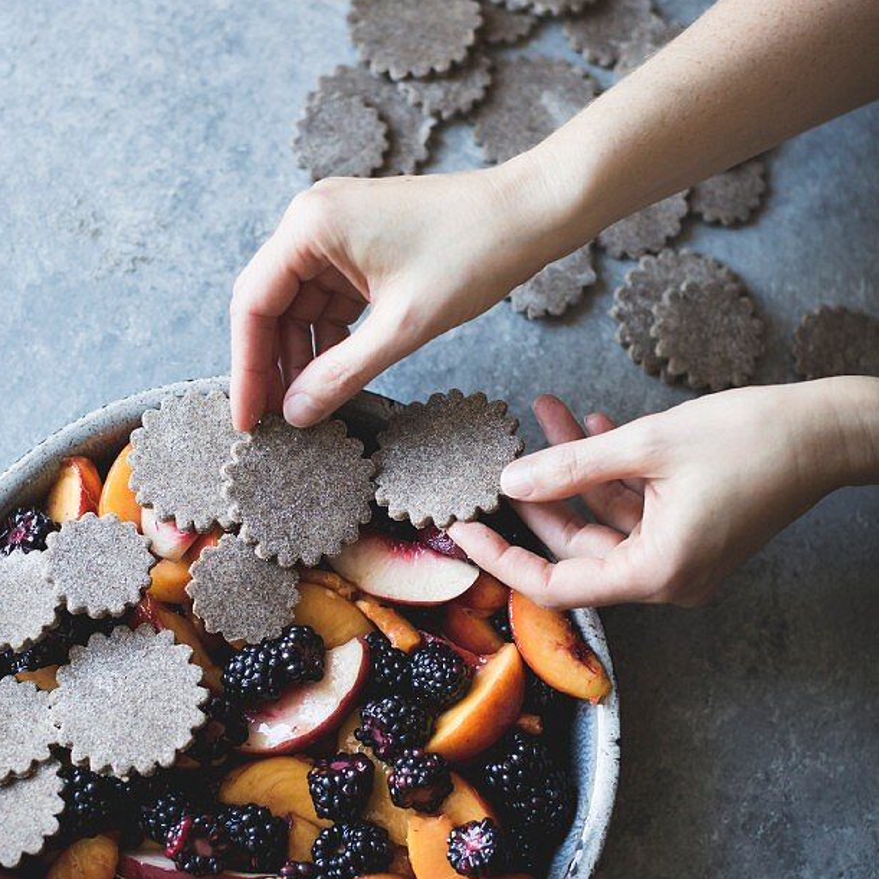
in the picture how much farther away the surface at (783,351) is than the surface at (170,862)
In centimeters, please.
About 16.3 centimetres.

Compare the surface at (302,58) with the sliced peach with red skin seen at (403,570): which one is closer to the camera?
The sliced peach with red skin seen at (403,570).

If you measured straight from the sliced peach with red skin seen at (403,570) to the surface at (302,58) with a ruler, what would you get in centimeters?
About 28.5 centimetres.

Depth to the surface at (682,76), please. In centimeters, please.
About 69.8 centimetres.

